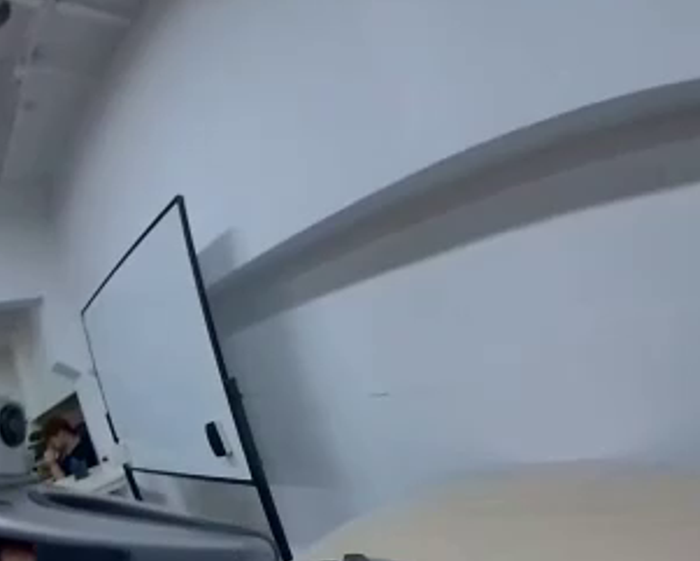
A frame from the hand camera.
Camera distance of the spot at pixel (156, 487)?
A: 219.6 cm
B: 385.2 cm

A: 219.6 cm

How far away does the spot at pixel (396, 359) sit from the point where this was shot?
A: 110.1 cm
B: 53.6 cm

A: 110.1 cm

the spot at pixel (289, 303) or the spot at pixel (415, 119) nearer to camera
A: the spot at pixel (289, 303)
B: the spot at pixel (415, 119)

B: the spot at pixel (415, 119)

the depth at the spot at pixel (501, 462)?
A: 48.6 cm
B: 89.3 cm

B: 89.3 cm

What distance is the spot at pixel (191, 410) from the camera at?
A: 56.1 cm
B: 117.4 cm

B: 117.4 cm

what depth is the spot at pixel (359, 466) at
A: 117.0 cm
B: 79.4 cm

A: 117.0 cm

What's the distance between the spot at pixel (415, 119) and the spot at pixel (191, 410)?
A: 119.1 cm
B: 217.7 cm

A: 119.1 cm

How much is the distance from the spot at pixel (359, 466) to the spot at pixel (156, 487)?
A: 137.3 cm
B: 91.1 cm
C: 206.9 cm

C: 206.9 cm

